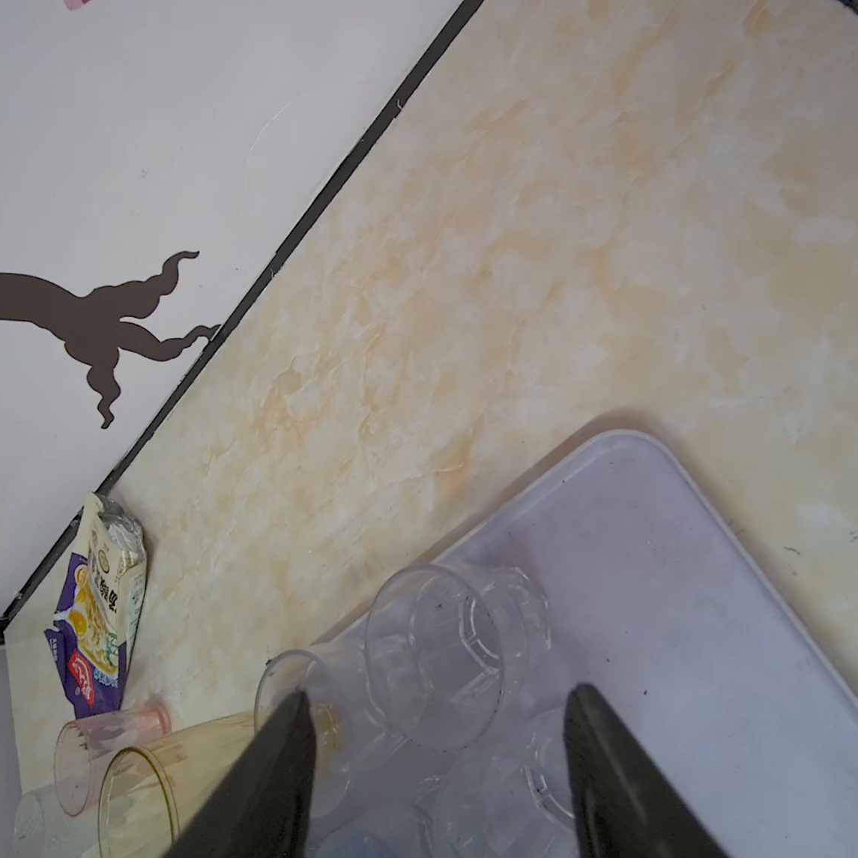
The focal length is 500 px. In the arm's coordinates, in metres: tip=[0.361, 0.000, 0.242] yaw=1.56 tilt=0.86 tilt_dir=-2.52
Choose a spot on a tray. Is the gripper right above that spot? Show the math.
Tray: pixel (676, 626)
Spot straight below the gripper: (665, 593)
Error right in the picture ≈ 0.004 m
Error up in the picture ≈ -0.015 m
Picture right, in the arm's axes = (cos(yaw), sin(yaw)) = (cos(1.56), sin(1.56)) = (0.011, 1.000)
Picture up, in the arm's axes = (-sin(yaw), cos(yaw)) = (-1.000, 0.011)
Move = error right × picture right + error up × picture up = 0.004 × (0.011, 1.000) + (-0.015) × (-1.000, 0.011) = (0.015, 0.004) m
Target = tip + move = (0.361, 0.000) + (0.015, 0.004) = (0.376, 0.004) m
Distance to move = √(0.015² + 0.004²) = 0.016 m
Lined up (within 0.02 m)? 0.016 < 0.02, so yes
